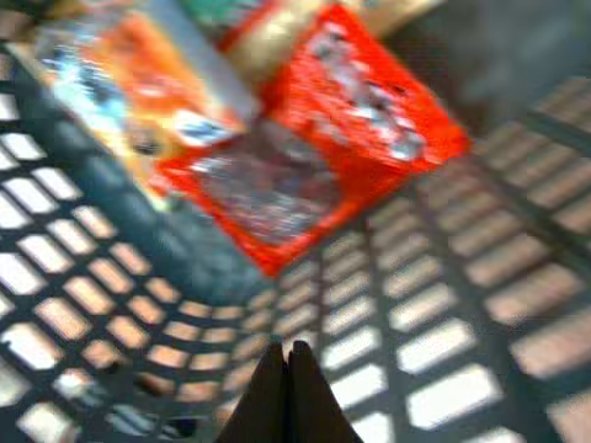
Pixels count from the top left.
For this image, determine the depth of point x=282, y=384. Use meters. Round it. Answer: Maybe 0.07 m.
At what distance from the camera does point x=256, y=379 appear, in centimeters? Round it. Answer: About 8 cm from the camera.
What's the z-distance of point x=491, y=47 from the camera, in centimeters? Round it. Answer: 23 cm from the camera.
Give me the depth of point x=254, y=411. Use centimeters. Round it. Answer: 6 cm.
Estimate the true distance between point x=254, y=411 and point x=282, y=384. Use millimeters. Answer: Somewhere around 11 mm.
